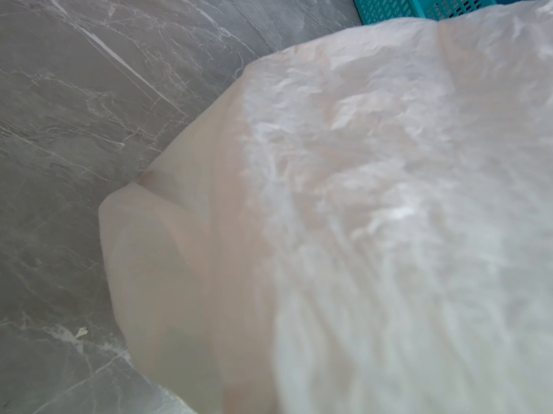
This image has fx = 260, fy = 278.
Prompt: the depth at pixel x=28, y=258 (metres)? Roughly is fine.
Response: 0.21 metres

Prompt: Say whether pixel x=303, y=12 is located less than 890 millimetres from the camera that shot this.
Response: yes

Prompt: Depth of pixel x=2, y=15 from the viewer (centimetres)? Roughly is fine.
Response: 25 centimetres

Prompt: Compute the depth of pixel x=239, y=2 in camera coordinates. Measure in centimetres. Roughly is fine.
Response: 36 centimetres

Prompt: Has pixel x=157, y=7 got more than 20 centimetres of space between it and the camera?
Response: yes

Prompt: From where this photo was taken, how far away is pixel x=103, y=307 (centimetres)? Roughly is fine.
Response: 22 centimetres

